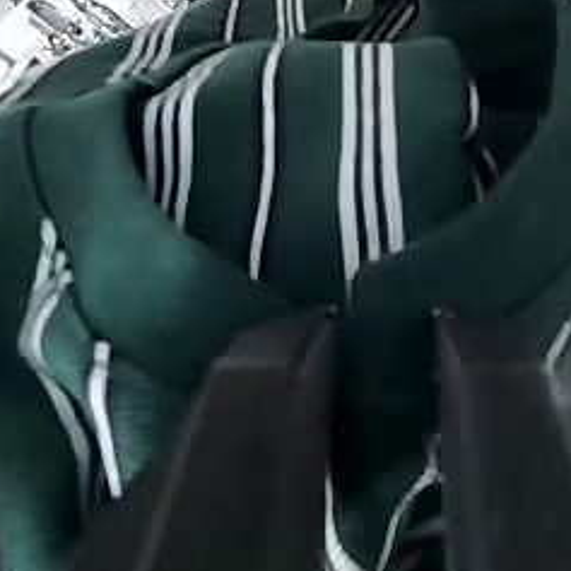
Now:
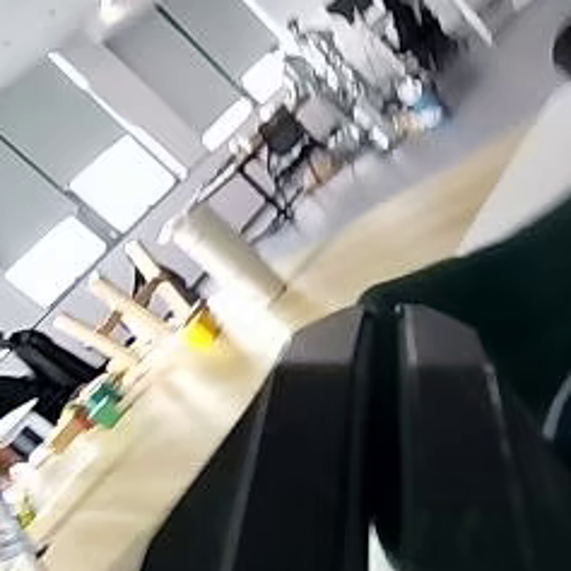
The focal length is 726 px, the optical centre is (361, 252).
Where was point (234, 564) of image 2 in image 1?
on the gripper
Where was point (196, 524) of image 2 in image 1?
on the gripper
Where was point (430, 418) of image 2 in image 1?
on the gripper
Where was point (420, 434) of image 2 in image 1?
on the gripper
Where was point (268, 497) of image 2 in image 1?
on the gripper
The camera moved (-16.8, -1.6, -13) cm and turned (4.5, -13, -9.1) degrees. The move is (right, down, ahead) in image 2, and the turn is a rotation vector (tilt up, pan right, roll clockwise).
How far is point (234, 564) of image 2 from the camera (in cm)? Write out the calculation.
Match in image 1: it moves with the camera, so can't triangulate
Depth by eye ~ 6.0 cm
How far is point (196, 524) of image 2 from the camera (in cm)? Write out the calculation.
Match in image 1: it moves with the camera, so can't triangulate
Depth by eye ~ 6.4 cm
